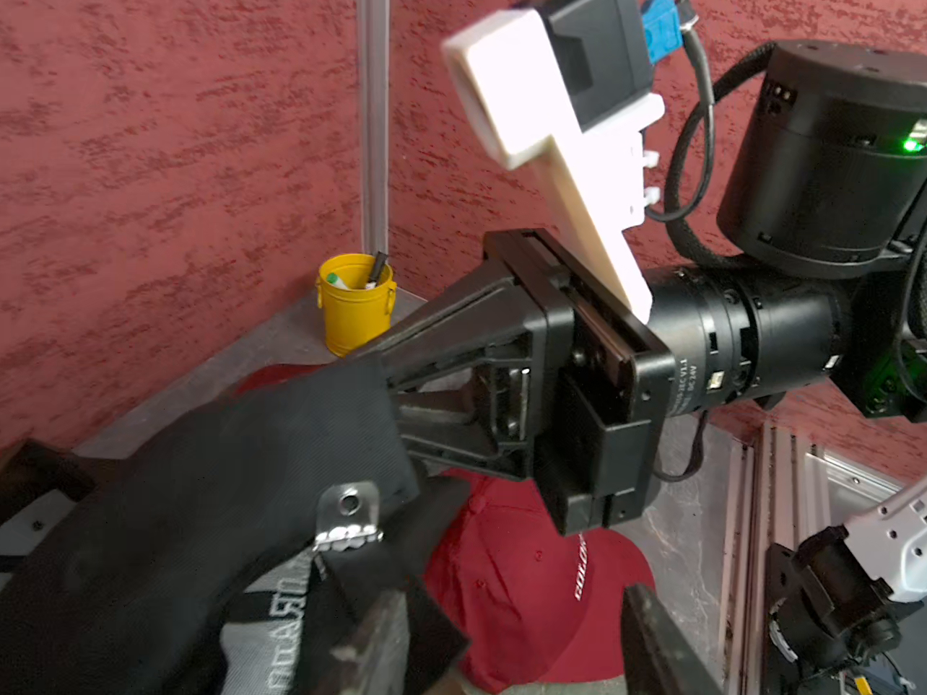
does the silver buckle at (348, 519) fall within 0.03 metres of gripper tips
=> nope
